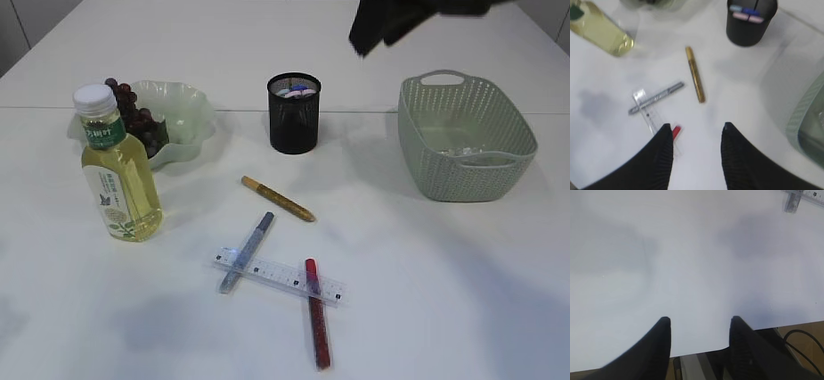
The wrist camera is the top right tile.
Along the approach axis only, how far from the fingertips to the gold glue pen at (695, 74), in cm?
27.7
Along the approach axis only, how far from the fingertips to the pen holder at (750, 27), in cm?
23.6
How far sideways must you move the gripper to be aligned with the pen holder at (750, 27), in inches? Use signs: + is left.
-3.7
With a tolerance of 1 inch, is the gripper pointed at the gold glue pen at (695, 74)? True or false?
false
